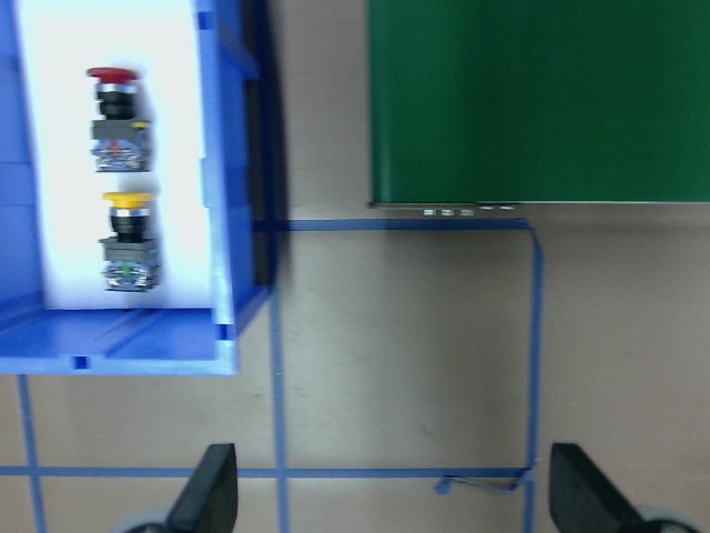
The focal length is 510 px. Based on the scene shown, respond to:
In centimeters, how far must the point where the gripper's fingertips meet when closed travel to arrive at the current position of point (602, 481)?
6.0

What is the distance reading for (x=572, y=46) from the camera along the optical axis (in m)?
0.371

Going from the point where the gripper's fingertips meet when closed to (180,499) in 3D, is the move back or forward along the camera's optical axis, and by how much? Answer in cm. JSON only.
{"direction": "back", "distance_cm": 4.6}

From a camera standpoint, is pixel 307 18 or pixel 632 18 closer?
pixel 632 18

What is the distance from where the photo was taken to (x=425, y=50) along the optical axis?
37.0 cm

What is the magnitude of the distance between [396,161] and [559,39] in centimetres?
14.5

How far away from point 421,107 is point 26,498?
0.519 meters

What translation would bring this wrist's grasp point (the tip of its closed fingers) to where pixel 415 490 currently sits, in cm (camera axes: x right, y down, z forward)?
(4.3, 15.7, 33.7)

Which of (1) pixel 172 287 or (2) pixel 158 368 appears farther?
(1) pixel 172 287

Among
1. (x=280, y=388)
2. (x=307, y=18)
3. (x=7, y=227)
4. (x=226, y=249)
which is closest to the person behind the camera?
(x=226, y=249)

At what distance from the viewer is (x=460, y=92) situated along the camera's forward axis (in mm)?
374

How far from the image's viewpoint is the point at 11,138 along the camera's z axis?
39.8cm

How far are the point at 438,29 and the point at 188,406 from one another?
0.390 metres

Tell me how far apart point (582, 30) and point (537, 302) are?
0.226 meters

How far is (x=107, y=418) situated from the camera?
1.596 feet

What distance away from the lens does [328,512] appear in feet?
1.646

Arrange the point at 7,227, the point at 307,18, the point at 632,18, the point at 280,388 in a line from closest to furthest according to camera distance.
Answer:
the point at 632,18 → the point at 7,227 → the point at 307,18 → the point at 280,388

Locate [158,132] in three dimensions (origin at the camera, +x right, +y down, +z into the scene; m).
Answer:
(-0.162, -0.110, 0.417)

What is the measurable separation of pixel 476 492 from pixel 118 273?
0.382 meters

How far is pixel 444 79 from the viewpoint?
37.3 centimetres

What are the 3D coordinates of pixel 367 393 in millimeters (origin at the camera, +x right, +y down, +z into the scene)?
(9, 117, 483)

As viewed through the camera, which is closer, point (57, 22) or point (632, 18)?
point (632, 18)

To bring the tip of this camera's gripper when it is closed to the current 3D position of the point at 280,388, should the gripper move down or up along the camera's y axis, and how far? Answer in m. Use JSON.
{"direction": "down", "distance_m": 0.054}

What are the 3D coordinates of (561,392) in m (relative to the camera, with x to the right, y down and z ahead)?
(0.191, 0.116, 0.483)

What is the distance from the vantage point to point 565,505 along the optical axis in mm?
134

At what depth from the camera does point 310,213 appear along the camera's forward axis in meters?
0.456

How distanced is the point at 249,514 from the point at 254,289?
23.0 cm
